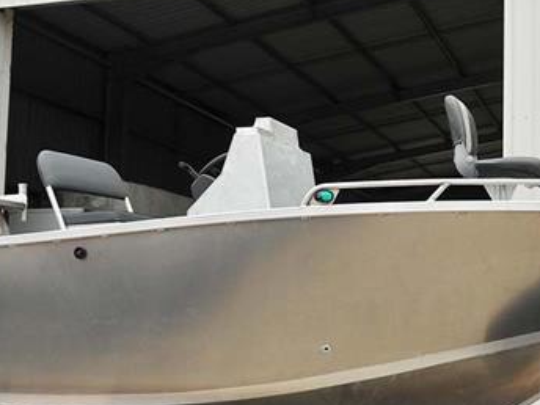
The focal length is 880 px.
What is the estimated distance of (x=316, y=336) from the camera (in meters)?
3.92

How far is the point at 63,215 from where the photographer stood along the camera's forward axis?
476 cm

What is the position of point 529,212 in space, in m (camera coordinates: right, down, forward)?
(1.08, 0.04, 3.59)

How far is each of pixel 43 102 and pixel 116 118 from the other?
1.29m

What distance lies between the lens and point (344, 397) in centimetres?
401

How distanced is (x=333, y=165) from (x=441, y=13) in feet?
25.9

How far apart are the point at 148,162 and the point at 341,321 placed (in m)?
12.4

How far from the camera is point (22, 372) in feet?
15.0

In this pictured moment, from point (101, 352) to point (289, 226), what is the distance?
1191mm

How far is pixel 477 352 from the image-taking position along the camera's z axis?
376cm

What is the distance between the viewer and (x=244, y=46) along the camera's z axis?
1325cm

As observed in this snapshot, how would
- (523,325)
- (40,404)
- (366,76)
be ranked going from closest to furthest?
1. (523,325)
2. (40,404)
3. (366,76)

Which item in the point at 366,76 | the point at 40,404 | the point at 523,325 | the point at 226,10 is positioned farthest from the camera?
the point at 366,76

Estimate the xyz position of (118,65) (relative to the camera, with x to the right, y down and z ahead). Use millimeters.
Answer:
(-2357, -2136, 14307)

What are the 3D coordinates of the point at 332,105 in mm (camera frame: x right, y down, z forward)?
(1126, -1721, 15976)

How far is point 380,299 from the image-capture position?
12.4 ft

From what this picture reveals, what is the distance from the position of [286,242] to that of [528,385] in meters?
1.28

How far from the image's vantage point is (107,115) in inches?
579

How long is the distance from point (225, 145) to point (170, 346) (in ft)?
46.4

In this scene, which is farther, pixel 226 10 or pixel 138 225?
pixel 226 10

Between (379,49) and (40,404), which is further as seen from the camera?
(379,49)

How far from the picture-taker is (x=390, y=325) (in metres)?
3.80

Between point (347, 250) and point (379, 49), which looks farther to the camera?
point (379, 49)
